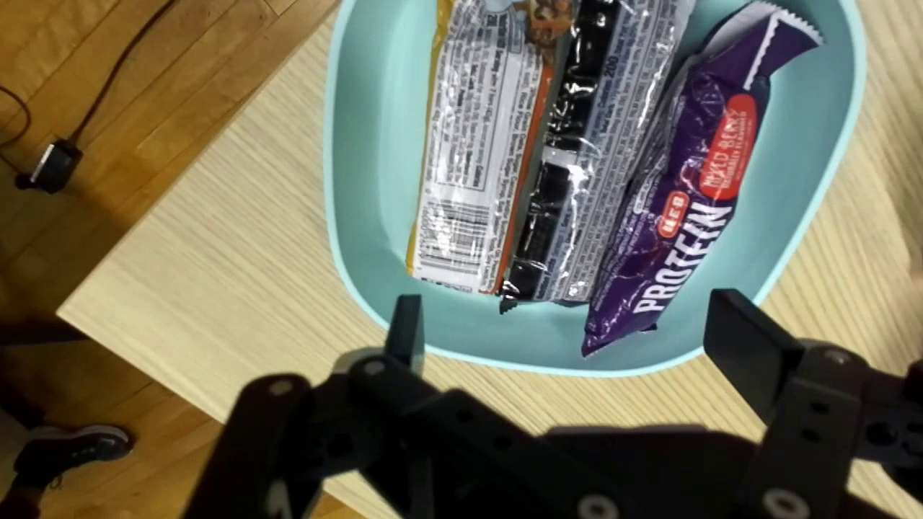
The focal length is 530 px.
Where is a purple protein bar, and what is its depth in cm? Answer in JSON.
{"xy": [681, 216], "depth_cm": 20.0}
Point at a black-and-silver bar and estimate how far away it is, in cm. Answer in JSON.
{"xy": [606, 166], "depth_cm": 20.3}
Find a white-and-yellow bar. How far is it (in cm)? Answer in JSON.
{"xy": [468, 152], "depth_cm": 19.9}
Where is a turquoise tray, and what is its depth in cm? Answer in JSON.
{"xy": [330, 180], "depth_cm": 20.3}
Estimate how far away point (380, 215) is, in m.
0.238
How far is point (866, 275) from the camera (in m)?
0.247
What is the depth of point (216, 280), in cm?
26.7
